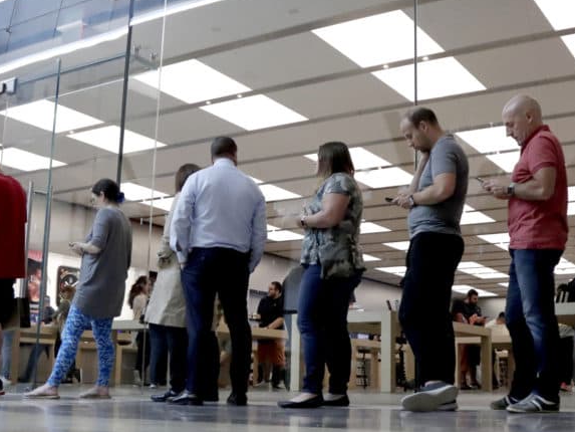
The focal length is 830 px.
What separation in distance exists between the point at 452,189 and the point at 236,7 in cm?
361

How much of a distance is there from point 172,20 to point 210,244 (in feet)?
9.87

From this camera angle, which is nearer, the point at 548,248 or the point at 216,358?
the point at 548,248

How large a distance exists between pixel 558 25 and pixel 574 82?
566 millimetres

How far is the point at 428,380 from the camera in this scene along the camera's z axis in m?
3.54

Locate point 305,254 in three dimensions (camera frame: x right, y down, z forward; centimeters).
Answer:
(8, 18, 389)

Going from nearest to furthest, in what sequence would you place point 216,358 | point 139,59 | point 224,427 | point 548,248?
1. point 224,427
2. point 548,248
3. point 216,358
4. point 139,59

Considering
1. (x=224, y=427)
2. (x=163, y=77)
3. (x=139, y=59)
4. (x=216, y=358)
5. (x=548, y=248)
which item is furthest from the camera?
(x=163, y=77)

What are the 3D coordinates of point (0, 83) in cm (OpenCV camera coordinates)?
(-236, -108, 672)

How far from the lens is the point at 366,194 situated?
6.16 meters

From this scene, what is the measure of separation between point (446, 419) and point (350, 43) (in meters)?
4.40

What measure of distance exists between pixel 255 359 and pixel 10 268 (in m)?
3.11

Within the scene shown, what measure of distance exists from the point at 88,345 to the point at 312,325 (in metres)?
3.39

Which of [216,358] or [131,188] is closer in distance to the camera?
[216,358]

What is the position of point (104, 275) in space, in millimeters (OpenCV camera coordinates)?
(-1078, 352, 4870)

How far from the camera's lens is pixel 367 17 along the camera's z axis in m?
6.27

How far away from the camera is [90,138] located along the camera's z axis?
601 centimetres

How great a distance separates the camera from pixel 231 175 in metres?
4.17

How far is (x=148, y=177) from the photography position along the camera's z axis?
20.8ft

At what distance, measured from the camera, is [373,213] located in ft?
22.0

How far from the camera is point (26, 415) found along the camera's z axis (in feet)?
9.03

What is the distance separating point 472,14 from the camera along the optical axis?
19.9 feet
